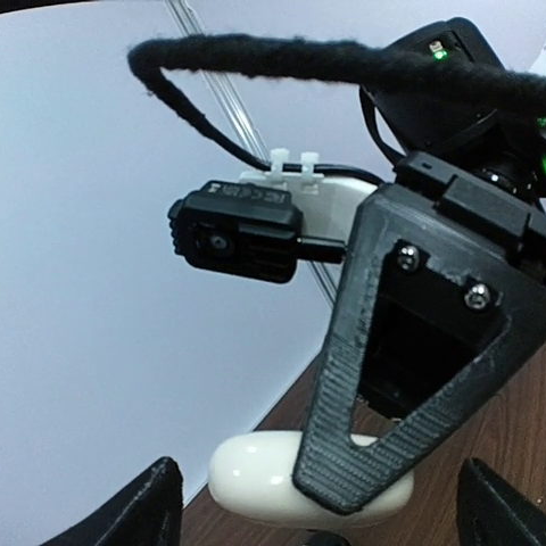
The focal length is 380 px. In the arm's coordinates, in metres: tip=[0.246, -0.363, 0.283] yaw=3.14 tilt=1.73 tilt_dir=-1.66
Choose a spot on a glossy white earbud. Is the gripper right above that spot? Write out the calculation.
Glossy white earbud: pixel (251, 465)
Where the gripper would land: (320, 483)
Gap right in the image ≈ -0.008 m
Gap up in the image ≈ -0.009 m, ignoring height (the point only appears above the landing spot because of the viewpoint)
Image right, in the arm's axes = (cos(yaw), sin(yaw)) = (cos(3.14), sin(3.14)) = (-1.000, 0.002)
Image up, in the arm's axes = (-sin(yaw), cos(yaw)) = (-0.002, -1.000)
Move = gap right × image right + gap up × image up = -0.008 × (-1.000, 0.002) + (-0.009) × (-0.002, -1.000) = (0.008, 0.009) m
Goal = tip + move = (0.246, -0.363) + (0.008, 0.009) = (0.254, -0.354) m
Length of the move = √(0.008² + 0.009²) = 0.012 m
Lined up (within 0.02 m)? 0.012 < 0.02, so yes
